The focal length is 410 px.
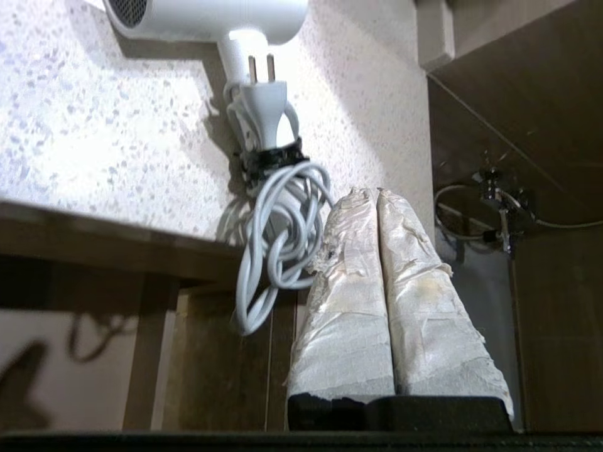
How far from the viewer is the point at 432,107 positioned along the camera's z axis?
0.573 metres

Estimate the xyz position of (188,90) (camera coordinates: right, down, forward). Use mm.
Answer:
(-73, -89, 275)

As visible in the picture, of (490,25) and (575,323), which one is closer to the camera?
(490,25)

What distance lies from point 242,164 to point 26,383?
25.98 inches

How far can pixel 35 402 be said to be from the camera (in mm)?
704

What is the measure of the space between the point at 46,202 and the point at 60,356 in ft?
2.130

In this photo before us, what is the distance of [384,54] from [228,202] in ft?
0.921

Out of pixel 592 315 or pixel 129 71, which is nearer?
pixel 129 71

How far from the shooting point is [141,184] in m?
0.244

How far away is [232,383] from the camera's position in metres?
0.735

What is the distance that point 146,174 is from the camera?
0.811ft

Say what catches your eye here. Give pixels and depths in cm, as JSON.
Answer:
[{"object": "speckled countertop", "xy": [61, 138], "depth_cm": 22.3}, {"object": "hair dryer", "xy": [211, 19], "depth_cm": 24.7}]

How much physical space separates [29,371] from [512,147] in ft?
2.947

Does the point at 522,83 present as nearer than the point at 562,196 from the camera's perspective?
Yes

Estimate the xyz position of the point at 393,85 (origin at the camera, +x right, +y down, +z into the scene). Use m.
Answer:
(0.104, -0.157, 0.448)

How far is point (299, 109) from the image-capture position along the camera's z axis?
0.343 metres

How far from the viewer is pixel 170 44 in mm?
274

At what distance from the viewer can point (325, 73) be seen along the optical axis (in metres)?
0.374
